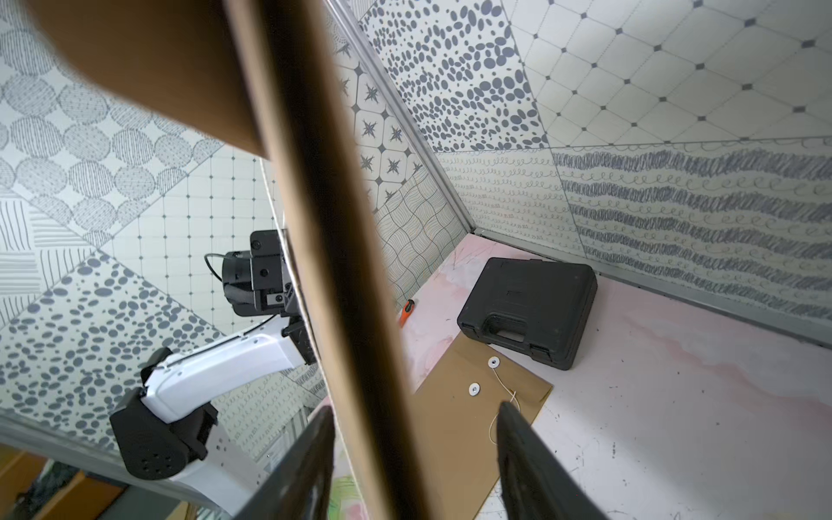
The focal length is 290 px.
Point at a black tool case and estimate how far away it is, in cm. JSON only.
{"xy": [527, 307], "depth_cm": 56.5}
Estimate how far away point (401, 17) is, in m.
0.562
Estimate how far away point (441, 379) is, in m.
0.647
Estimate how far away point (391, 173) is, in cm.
81.9
